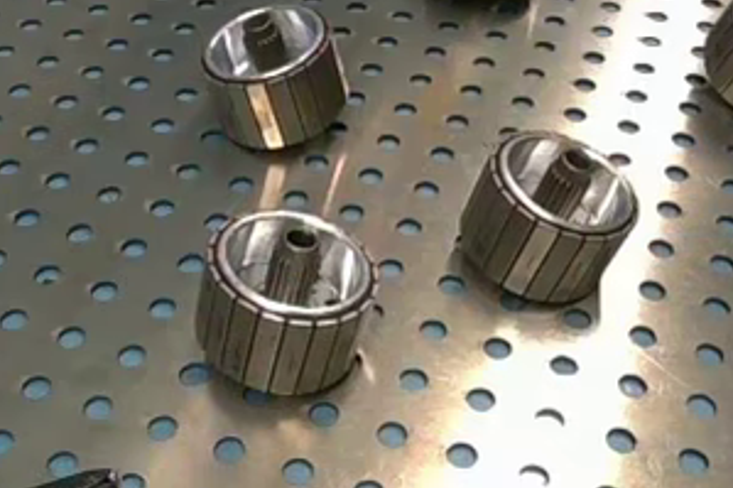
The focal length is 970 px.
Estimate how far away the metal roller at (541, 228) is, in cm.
24.5
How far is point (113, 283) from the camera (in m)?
0.238
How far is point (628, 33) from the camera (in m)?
0.323
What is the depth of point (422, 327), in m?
0.231
